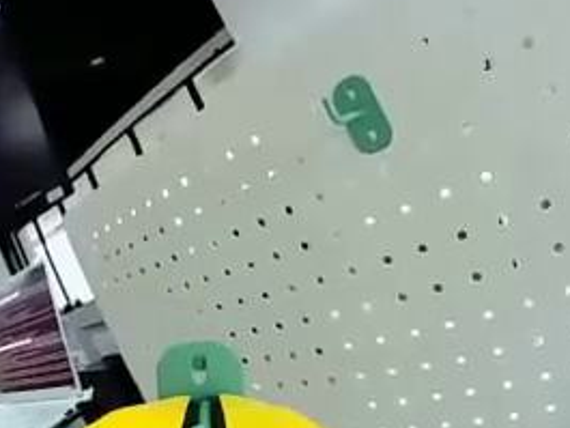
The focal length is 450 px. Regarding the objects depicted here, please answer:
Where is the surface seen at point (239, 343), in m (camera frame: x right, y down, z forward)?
(-0.035, 0.107, 0.366)

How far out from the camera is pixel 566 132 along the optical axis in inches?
7.82

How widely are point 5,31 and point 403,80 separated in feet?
2.122

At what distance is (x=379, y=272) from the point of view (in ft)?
0.918

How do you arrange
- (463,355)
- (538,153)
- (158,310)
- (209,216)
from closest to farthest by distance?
(538,153) → (463,355) → (209,216) → (158,310)

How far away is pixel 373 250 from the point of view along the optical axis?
0.914 ft

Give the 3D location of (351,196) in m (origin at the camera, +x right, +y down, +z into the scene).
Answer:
(0.041, -0.010, 0.276)

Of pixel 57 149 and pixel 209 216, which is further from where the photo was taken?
pixel 57 149

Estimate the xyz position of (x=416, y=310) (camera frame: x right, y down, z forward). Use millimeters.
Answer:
(83, 60, 273)

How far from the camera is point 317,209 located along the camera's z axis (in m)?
0.291

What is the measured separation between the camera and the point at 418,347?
0.278 meters

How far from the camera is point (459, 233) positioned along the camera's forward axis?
0.246m

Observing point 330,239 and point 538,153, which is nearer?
point 538,153

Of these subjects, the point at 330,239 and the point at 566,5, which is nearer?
the point at 566,5

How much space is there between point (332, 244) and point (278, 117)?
3.45 inches

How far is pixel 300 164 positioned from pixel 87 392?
0.601m

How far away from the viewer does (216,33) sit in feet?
11.819

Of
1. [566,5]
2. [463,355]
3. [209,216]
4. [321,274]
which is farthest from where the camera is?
[209,216]

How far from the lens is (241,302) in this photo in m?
0.354

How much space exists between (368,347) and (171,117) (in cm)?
418.7

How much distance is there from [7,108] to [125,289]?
0.387 metres

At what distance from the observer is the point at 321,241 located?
0.297 meters
